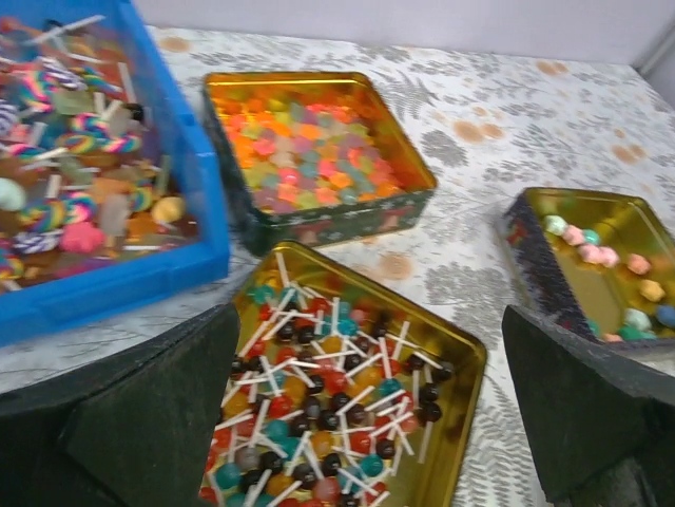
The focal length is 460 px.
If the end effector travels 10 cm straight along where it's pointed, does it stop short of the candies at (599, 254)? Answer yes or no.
yes
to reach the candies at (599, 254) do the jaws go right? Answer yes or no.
yes
